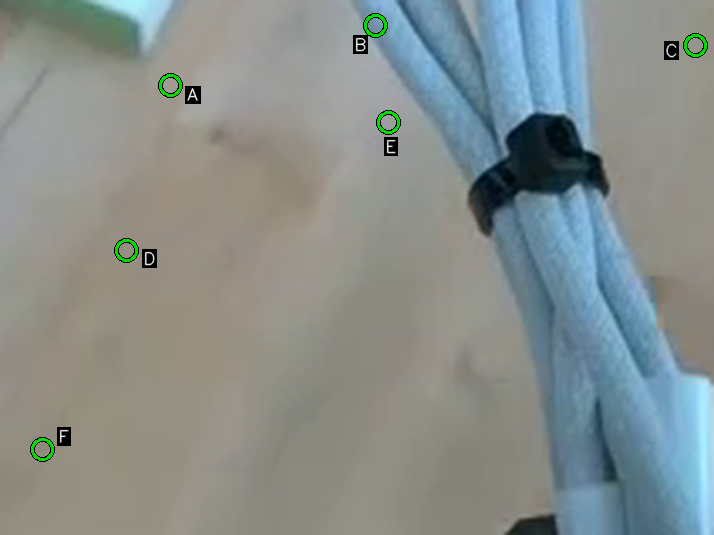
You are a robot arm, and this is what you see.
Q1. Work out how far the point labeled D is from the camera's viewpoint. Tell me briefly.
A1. Approximately 0.287 meters.

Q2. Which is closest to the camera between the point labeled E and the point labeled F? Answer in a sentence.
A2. Pretty sure it's the point labeled F.

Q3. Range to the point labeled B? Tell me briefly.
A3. Looks like 0.112 meters.

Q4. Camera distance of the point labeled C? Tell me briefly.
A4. 0.337 meters or so.

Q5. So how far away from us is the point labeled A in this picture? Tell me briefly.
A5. Roughly 0.310 meters.

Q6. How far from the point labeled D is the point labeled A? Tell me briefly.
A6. About 0.050 meters apart.

